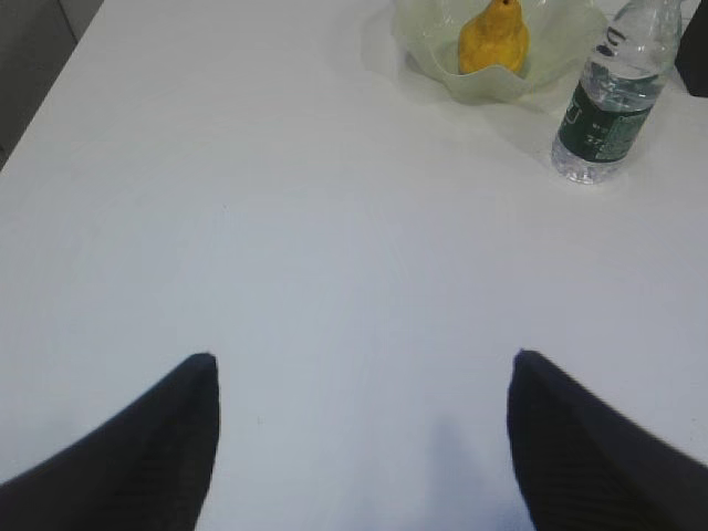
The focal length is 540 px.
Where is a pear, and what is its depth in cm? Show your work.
Position in the image: (495, 38)
Edge pixels: (459, 37), (528, 37)
Span in the image = 528 − 459 = 69 px
Real span ≈ 6.5 cm
Depth = focal length × real span / span in the image = 540 × 6.5 / 69 = 50.9 cm
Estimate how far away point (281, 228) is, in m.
0.44
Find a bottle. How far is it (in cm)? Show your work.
Position in the image: (627, 66)
Edge pixels: (583, 68), (653, 103)
Span in the image = √((653 − 583)² + (103 − 68)²) = 78 px
Real span ≈ 5.7 cm
Depth = focal length × real span / span in the image = 540 × 5.7 / 78 = 39.5 cm
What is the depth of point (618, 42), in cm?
39.3
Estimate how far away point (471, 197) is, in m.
0.47
